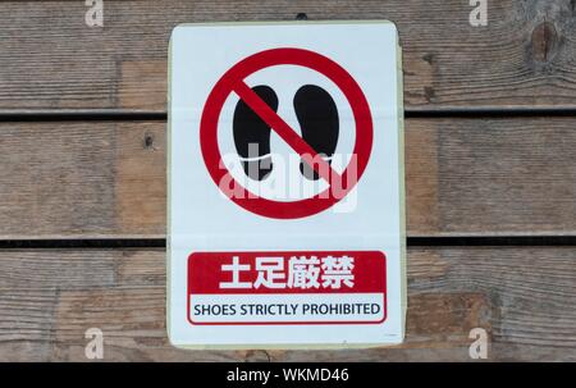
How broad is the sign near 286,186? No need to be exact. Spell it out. Two hundred fifteen millimetres.
